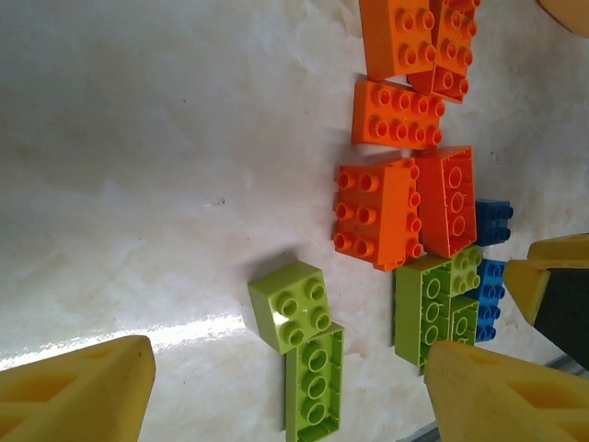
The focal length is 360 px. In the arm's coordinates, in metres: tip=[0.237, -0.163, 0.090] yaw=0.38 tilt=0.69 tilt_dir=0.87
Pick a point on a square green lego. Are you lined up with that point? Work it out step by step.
Square green lego: at (289, 298)
Where the gripper would land if it went straight down: (186, 281)
Offset right in the picture ≈ 0.038 m
Offset up in the picture ≈ -0.009 m
Picture right, in the arm's axes = (cos(yaw), sin(yaw)) = (cos(0.38), sin(0.38)) = (0.929, 0.371)
Picture up, in the arm's axes = (-sin(yaw), cos(yaw)) = (-0.371, 0.929)
Move = offset right * picture right + offset up * picture up = 0.038 * (0.929, 0.371) + (-0.009) * (-0.371, 0.929) = (0.039, 0.006) m
Goal = tip + move = (0.237, -0.163) + (0.039, 0.006) = (0.276, -0.157) m
Length of the move = sqrt(0.039^2 + 0.006^2) = 0.039 m
Lined up (within 0.02 m)? 0.039 >= 0.02, so no
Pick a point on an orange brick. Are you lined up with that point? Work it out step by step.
Orange brick: at (379, 223)
Where the gripper would land if it went straight down: (186, 281)
Offset right in the picture ≈ 0.084 m
Offset up in the picture ≈ 0.022 m
Picture right, in the arm's axes = (cos(yaw), sin(yaw)) = (cos(0.38), sin(0.38)) = (0.929, 0.371)
Picture up, in the arm's axes = (-sin(yaw), cos(yaw)) = (-0.371, 0.929)
Move = offset right * picture right + offset up * picture up = 0.084 * (0.929, 0.371) + 0.022 * (-0.371, 0.929) = (0.070, 0.052) m
Goal = tip + move = (0.237, -0.163) + (0.070, 0.052) = (0.307, -0.111) m
Length of the move = sqrt(0.070^2 + 0.052^2) = 0.087 m
Lined up (within 0.02 m)? 0.087 >= 0.02, so no
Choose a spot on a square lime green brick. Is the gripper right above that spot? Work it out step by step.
Square lime green brick: at (421, 281)
Where the gripper would land if it went straight down: (186, 281)
Offset right in the picture ≈ 0.132 m
Offset up in the picture ≈ -0.017 m
Picture right, in the arm's axes = (cos(yaw), sin(yaw)) = (cos(0.38), sin(0.38)) = (0.929, 0.371)
Picture up, in the arm's axes = (-sin(yaw), cos(yaw)) = (-0.371, 0.929)
Move = offset right * picture right + offset up * picture up = 0.132 * (0.929, 0.371) + (-0.017) * (-0.371, 0.929) = (0.129, 0.033) m
Goal = tip + move = (0.237, -0.163) + (0.129, 0.033) = (0.366, -0.130) m
Length of the move = sqrt(0.129^2 + 0.033^2) = 0.133 m
Lined up (within 0.02 m)? 0.133 >= 0.02, so no
